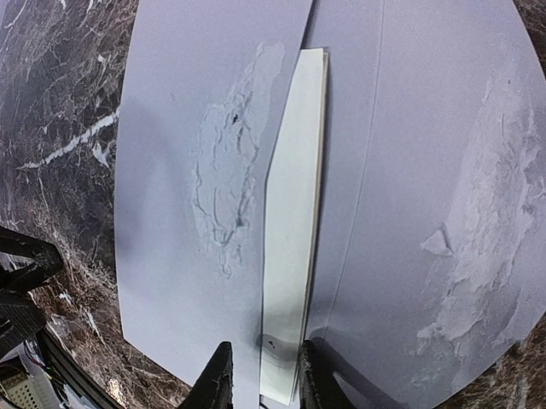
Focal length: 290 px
Q: Which is horizontally closer to the left edge of the image, the envelope or the letter?
A: The envelope
Q: If every pixel's x is replaced by image width minus x, does the envelope then sit to the left or right of the letter?
A: Right
